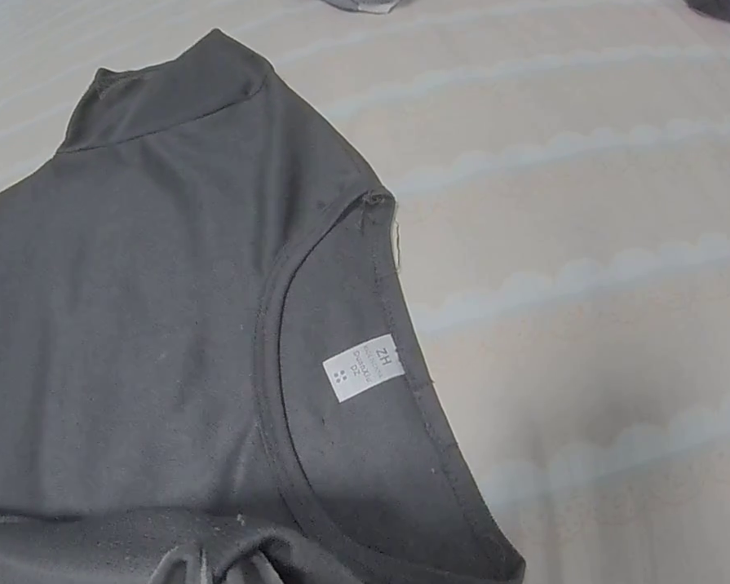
What is the distance between the surface at (238, 112) and the surface at (207, 71), measured point to point, in inches? Answer in a sentence.

A string stretched from the surface at (238, 112) to the surface at (207, 71) would measure 2.4 inches.

which one is more distant the surface at (338, 287) or the surface at (379, 175)
Answer in a sentence.

Of the surface at (338, 287) and the surface at (379, 175), the one with the larger depth is the surface at (379, 175).

Is the surface at (207, 71) nearer to the point the photo was taken from than the surface at (34, 228)?

no

Is the surface at (514, 77) or is the surface at (360, 2) the farther one from the camera? Answer in a sentence.

Comparing the surface at (514, 77) with the surface at (360, 2), the object at greater depth is the surface at (360, 2).

Between the surface at (379, 175) and the surface at (360, 2), what's the distance, in inches? Answer in a sentence.

The distance of the surface at (379, 175) from the surface at (360, 2) is about 7.4 inches.

Need depth of the surface at (238, 112) from the camera. Answer in inches. Answer in a sentence.

The surface at (238, 112) appears at a camera distance of 10.4 inches.

